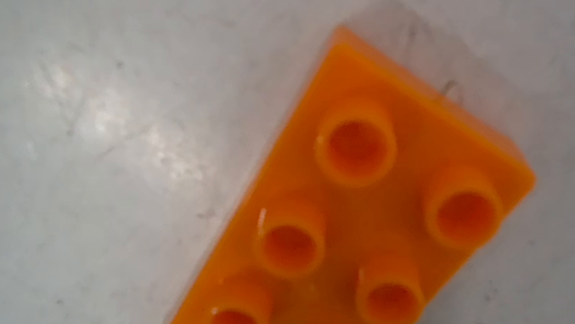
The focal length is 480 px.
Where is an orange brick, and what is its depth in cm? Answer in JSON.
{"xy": [387, 186], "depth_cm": 6.4}
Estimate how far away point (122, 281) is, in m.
0.085
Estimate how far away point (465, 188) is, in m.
0.060
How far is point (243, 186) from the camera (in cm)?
7.5
